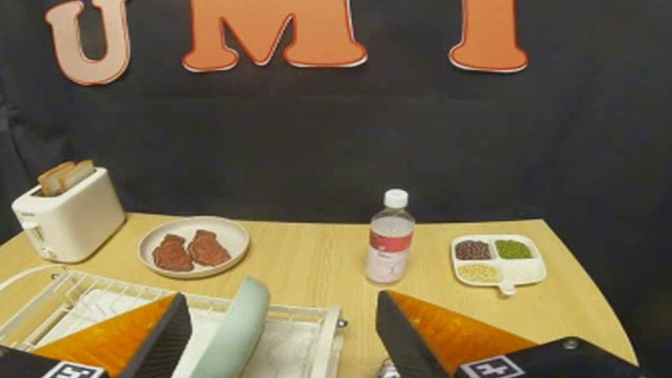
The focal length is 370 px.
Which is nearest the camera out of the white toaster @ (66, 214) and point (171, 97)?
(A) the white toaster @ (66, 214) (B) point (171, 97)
A
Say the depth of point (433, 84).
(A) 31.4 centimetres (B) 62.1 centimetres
B
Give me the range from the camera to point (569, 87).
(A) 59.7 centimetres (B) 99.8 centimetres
A
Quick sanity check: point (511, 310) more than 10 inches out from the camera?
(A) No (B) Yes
B
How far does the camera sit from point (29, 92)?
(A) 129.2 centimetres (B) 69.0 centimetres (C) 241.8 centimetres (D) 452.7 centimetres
B
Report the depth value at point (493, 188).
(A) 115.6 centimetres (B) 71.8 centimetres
B
